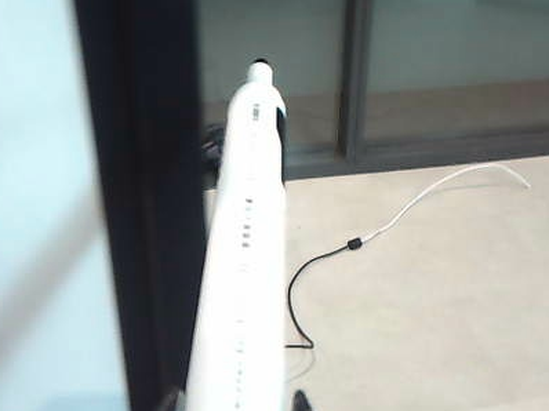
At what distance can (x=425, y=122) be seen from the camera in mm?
2002

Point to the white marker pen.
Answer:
(246, 247)

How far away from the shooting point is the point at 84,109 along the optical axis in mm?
209

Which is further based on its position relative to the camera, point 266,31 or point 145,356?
point 266,31

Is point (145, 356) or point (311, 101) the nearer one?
point (145, 356)

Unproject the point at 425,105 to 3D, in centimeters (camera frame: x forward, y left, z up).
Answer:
(196.6, -48.1, 31.8)

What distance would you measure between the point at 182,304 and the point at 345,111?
1.703m

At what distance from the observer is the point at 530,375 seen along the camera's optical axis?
131.8cm

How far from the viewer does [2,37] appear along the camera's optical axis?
189 mm

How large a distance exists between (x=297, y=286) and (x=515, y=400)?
1.798ft

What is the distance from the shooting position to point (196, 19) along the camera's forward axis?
18.6 centimetres

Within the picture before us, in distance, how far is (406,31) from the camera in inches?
70.71

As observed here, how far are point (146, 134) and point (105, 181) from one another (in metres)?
0.029

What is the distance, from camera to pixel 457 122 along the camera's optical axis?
79.83 inches

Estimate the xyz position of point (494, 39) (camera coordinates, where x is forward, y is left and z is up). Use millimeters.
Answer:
(1878, -676, 510)

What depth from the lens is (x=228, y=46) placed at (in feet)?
5.674

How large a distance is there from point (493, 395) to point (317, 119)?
0.966 meters

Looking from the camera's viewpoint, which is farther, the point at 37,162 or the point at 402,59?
the point at 402,59
